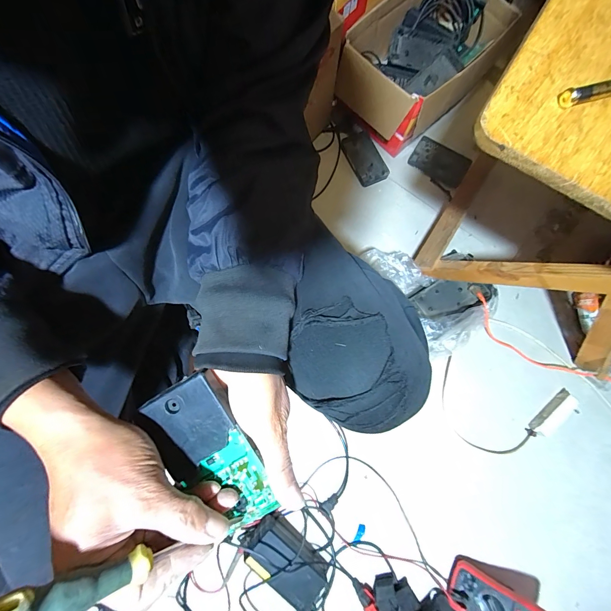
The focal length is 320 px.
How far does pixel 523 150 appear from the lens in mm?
289

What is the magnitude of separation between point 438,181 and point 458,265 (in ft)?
1.069

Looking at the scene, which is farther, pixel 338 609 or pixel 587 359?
pixel 587 359

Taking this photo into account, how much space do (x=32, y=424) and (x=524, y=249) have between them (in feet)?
3.395

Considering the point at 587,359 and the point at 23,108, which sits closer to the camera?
the point at 23,108

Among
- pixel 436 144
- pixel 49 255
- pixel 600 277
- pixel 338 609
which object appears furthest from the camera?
pixel 436 144

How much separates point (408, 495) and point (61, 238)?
80.9 cm

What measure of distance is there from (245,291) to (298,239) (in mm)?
66

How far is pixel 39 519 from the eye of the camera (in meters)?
0.311

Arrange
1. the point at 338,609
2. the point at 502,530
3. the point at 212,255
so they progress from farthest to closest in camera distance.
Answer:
the point at 502,530
the point at 338,609
the point at 212,255

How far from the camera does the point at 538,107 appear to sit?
297 millimetres

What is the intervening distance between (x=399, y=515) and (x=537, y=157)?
743mm

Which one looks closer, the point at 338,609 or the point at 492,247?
the point at 338,609

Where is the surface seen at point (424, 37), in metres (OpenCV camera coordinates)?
(0.298, -0.675, 0.798)

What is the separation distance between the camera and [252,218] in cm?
25.2

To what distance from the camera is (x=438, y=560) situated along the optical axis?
695 millimetres

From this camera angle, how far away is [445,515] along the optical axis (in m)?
0.733

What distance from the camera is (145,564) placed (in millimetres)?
193

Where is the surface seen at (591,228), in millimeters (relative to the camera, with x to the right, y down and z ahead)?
(776, -210, 871)

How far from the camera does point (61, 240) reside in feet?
0.799

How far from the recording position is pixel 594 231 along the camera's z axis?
34.05 inches

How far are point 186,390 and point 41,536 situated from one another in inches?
9.20

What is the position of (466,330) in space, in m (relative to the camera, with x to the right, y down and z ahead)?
(0.379, 0.058, 0.754)
